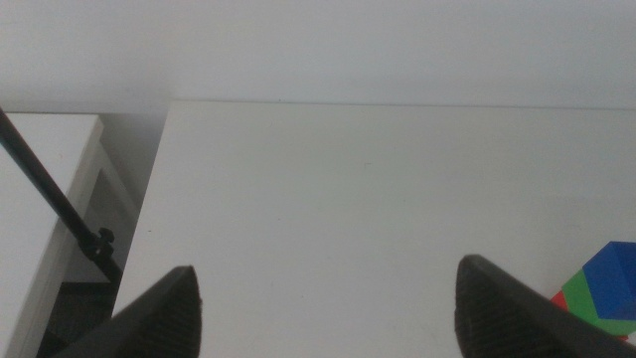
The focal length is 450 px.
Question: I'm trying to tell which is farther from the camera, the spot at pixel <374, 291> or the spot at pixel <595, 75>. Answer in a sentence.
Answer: In this photo, of the spot at pixel <374, 291> and the spot at pixel <595, 75>, the more distant one is the spot at pixel <595, 75>.

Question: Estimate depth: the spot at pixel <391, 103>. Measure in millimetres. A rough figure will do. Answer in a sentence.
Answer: Relative to the camera, the spot at pixel <391, 103> sits at a depth of 682 millimeters.

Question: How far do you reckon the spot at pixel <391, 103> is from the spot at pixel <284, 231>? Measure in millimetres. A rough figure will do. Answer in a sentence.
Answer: Between the spot at pixel <391, 103> and the spot at pixel <284, 231>, the distance is 265 millimeters.

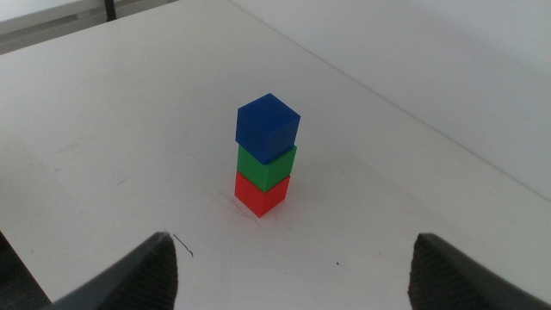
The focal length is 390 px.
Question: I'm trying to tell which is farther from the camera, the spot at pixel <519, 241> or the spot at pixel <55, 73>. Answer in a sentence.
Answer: In this photo, of the spot at pixel <519, 241> and the spot at pixel <55, 73>, the more distant one is the spot at pixel <55, 73>.

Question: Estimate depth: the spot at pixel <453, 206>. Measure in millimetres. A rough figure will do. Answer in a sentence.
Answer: Relative to the camera, the spot at pixel <453, 206> sits at a depth of 571 millimeters.

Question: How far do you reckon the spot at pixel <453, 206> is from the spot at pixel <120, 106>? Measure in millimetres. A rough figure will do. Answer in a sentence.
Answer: Between the spot at pixel <453, 206> and the spot at pixel <120, 106>, the distance is 526 millimeters.

